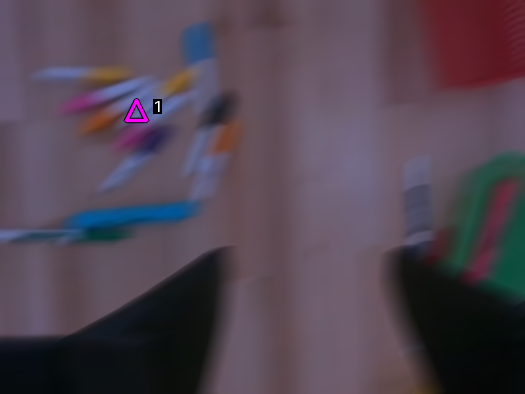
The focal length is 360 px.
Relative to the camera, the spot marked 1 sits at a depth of 357 millimeters.
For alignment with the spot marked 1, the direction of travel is left.
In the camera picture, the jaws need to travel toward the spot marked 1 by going up.
